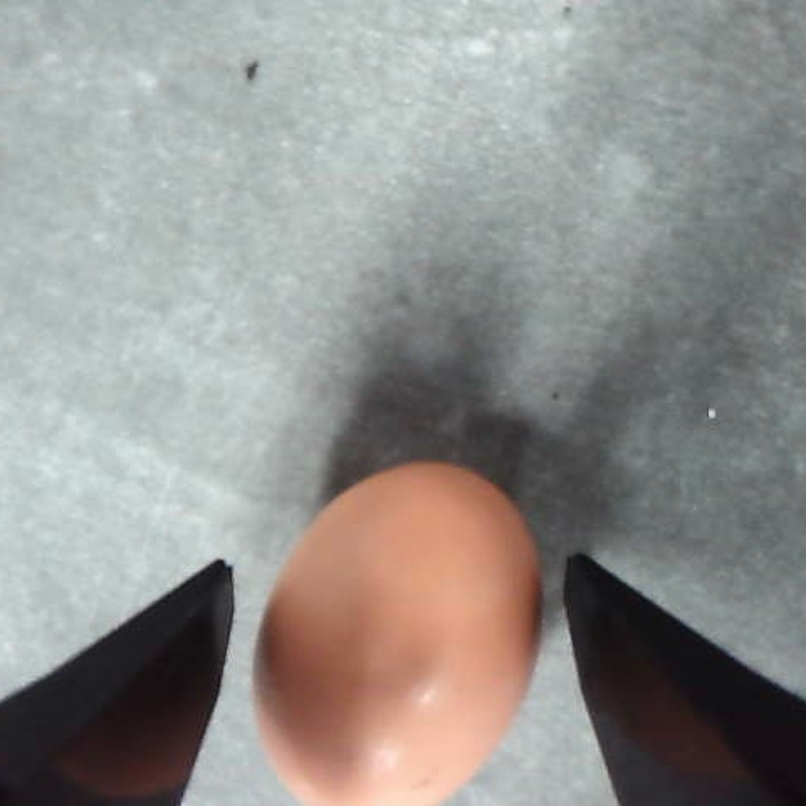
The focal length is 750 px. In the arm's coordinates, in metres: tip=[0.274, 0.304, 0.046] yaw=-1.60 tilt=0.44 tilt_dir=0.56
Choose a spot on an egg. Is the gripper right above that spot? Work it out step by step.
Egg: pixel (398, 628)
Going straight down, the gripper lands at: (404, 582)
Error right in the picture ≈ 0.004 m
Error up in the picture ≈ -0.002 m
Picture right, in the arm's axes = (cos(yaw), sin(yaw)) = (cos(-1.60), sin(-1.60)) = (-0.029, -1.000)
Picture up, in the arm's axes = (-sin(yaw), cos(yaw)) = (1.000, -0.029)
Move = error right · picture right + error up · picture up = 0.004 · (-0.029, -1.000) + (-0.002) · (1.000, -0.029) = (-0.002, -0.004) m
New position = tip + move = (0.274, 0.304) + (-0.002, -0.004) = (0.272, 0.300) m
Length of the move = √((-0.002)² + (-0.004)²) = 0.004 m
Lined up (within 0.02 m)? 0.004 < 0.02, so yes
